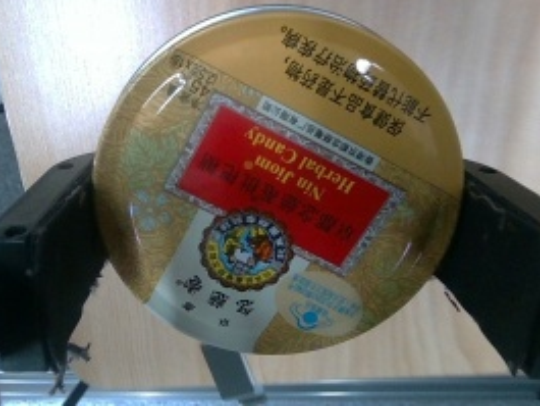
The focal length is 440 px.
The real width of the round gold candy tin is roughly 6.5cm.
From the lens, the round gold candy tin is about 7.8cm away.
